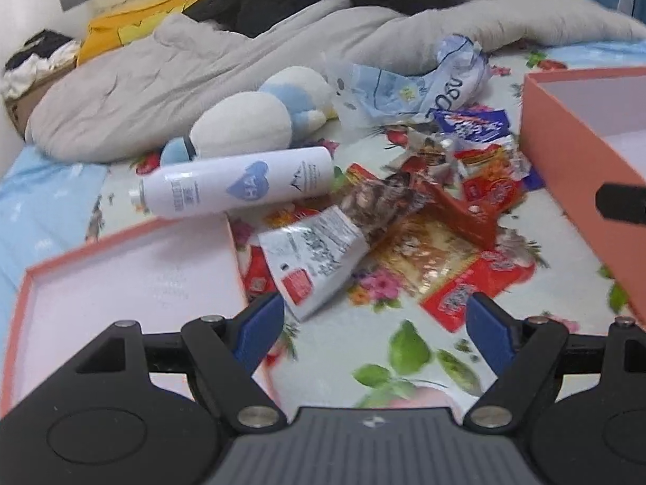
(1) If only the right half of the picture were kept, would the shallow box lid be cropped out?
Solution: yes
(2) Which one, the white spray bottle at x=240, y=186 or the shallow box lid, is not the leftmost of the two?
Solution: the white spray bottle
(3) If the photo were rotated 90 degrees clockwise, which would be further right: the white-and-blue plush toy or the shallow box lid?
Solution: the white-and-blue plush toy
